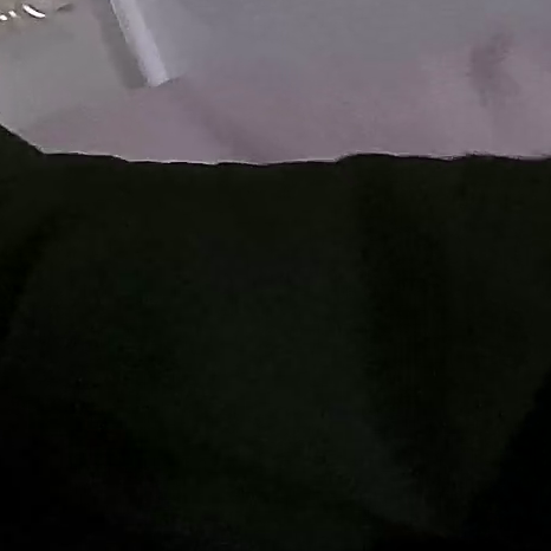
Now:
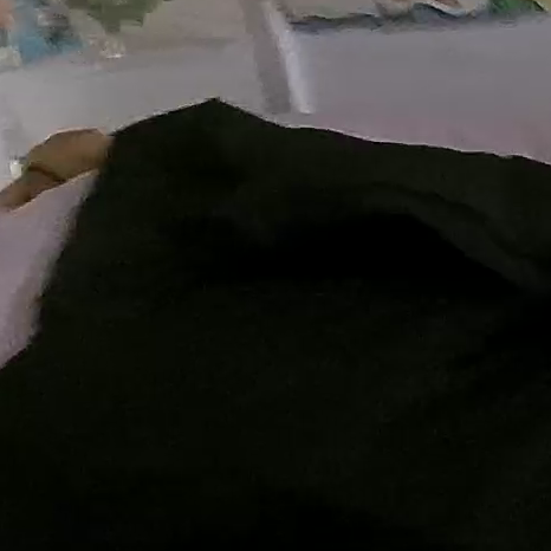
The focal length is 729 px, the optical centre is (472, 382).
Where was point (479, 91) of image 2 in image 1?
[404, 2]
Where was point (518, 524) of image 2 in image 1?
out of view
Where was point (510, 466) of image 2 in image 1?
out of view
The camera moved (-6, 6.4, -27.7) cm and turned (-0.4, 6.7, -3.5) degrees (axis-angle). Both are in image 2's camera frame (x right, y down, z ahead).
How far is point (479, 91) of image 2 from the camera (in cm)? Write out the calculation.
In image 1: (404, 2)
Lens distortion: too large to triangulate
Estimated depth: about 56.5 cm
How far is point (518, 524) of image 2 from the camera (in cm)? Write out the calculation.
In image 1: out of view, so can't triangulate
Estimated depth: about 27.9 cm
